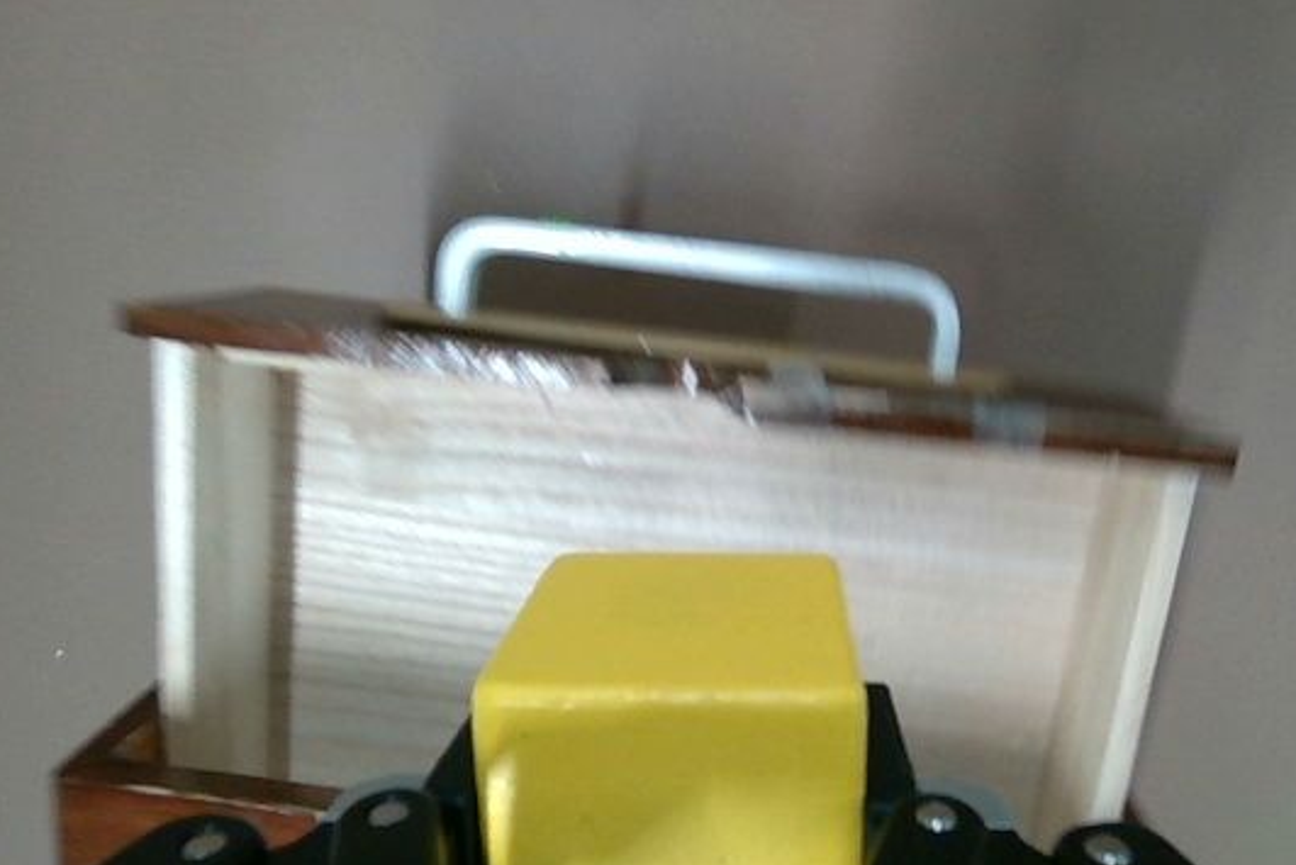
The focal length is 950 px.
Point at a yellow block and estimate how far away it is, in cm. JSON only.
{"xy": [666, 756], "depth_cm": 11.2}
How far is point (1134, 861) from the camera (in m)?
0.103
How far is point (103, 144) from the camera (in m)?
0.437
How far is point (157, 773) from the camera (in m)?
0.300
